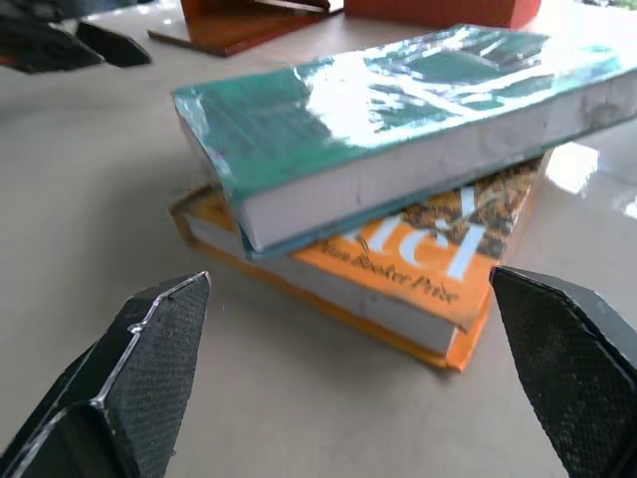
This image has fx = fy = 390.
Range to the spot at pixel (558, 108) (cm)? Approx. 19.3 cm
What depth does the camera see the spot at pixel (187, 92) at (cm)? Approx. 24.8 cm
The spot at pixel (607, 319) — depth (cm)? Approx. 6.7 cm
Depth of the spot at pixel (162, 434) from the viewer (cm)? Approx. 7.1 cm
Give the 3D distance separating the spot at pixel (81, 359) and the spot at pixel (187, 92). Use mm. Approx. 219 mm
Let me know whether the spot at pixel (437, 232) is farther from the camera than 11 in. No
